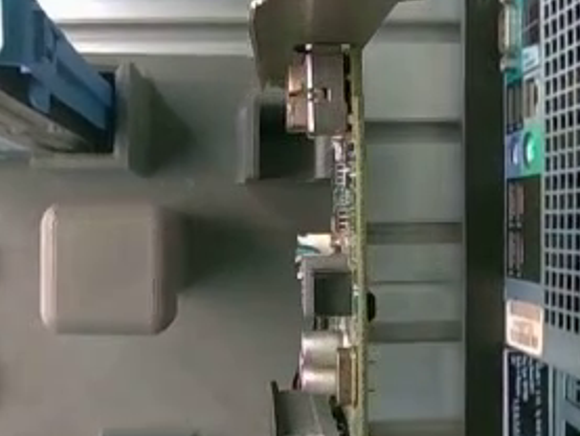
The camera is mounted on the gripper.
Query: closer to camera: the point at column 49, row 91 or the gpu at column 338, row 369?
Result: The gpu at column 338, row 369
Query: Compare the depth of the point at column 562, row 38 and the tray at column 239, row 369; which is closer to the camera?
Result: The point at column 562, row 38
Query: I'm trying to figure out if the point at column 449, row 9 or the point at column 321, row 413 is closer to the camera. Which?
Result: The point at column 321, row 413
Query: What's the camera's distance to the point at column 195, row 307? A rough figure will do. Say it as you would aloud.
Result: Three hundred twenty-two millimetres
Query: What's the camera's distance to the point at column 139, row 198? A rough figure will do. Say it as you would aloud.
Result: Three hundred twenty millimetres
